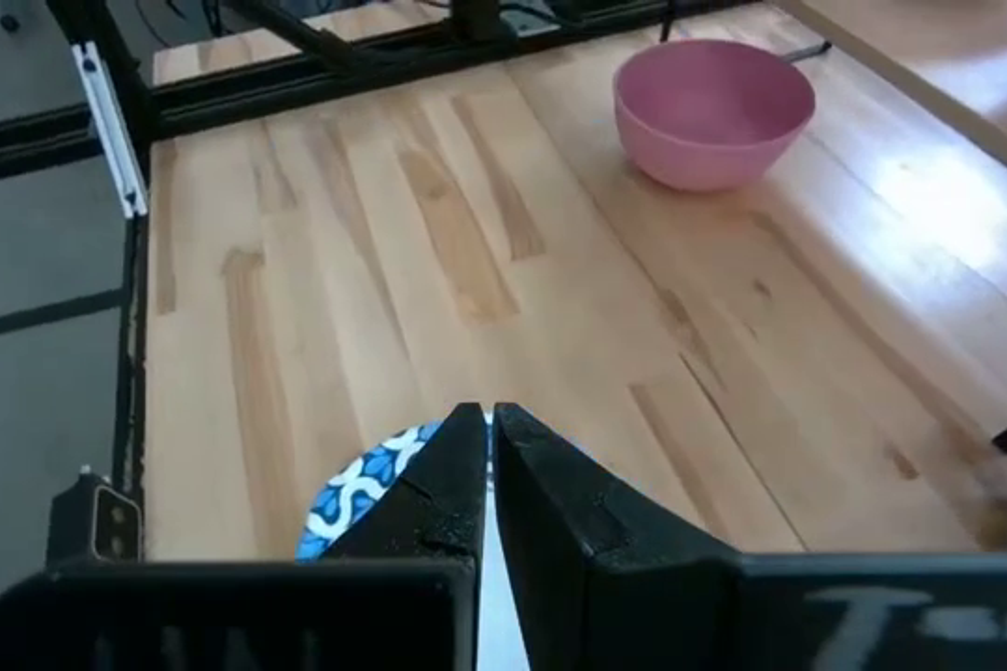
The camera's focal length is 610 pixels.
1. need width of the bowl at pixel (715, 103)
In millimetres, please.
145 millimetres
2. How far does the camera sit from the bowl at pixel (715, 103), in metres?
0.525 metres
